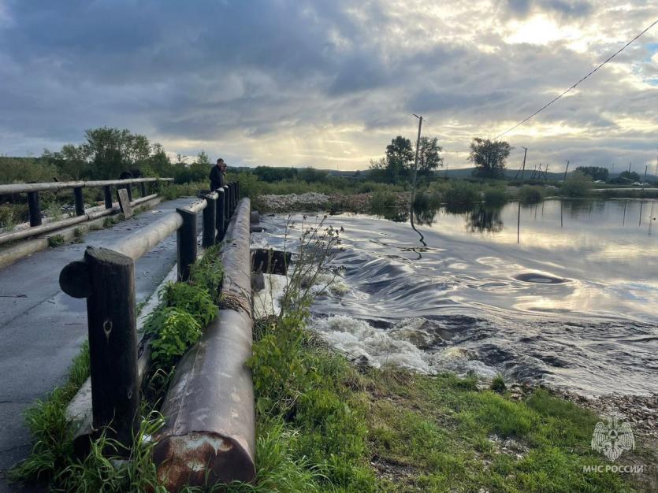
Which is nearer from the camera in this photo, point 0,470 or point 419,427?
point 0,470

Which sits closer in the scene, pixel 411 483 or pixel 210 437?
pixel 210 437

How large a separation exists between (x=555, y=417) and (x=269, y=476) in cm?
341

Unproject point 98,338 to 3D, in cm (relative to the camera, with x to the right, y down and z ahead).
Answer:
(-105, 42, 216)

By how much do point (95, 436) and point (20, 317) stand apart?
9.56ft

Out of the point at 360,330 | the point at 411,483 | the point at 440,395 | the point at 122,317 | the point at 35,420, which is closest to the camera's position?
the point at 122,317

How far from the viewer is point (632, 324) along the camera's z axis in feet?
28.9

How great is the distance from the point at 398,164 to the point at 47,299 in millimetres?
69797

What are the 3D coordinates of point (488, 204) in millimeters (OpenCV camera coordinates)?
(15490, -4102, 46219)

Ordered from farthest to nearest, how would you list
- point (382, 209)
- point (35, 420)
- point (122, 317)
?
point (382, 209) > point (35, 420) > point (122, 317)

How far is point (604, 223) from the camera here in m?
29.8

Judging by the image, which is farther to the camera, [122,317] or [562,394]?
[562,394]

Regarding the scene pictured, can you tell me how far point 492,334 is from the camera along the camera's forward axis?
25.4 ft

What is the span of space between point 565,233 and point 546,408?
71.1 feet

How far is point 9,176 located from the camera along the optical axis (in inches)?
677

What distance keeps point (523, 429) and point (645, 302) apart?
8437mm

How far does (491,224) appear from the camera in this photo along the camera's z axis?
27250 millimetres

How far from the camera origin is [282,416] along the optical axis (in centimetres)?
375

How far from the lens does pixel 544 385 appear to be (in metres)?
5.69

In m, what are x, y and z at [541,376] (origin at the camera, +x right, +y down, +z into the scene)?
(2.70, 1.65, 6.03)

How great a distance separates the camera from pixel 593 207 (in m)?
44.3

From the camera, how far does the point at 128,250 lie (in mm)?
2564

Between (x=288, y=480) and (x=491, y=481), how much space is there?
5.67 feet
